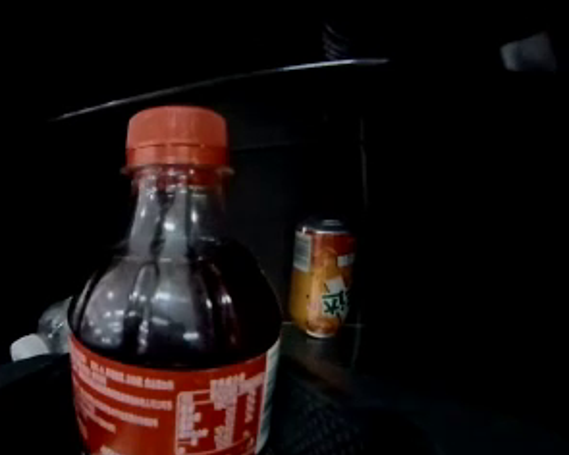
[request] What's the camera depth reading for the surface at (x=124, y=103) in millimetres?
[reply] about 135 mm
[request] Which is more close to camera, the orange can located at (x=321, y=276) or the soda bottle located at (x=172, y=338)?
[reply] the soda bottle
[request] Is it more than 840 mm from the camera to the surface at (x=280, y=209)?
[reply] no
[request] Depth estimate for the surface at (x=112, y=332), please. (in millimetres)
[reply] about 53 mm
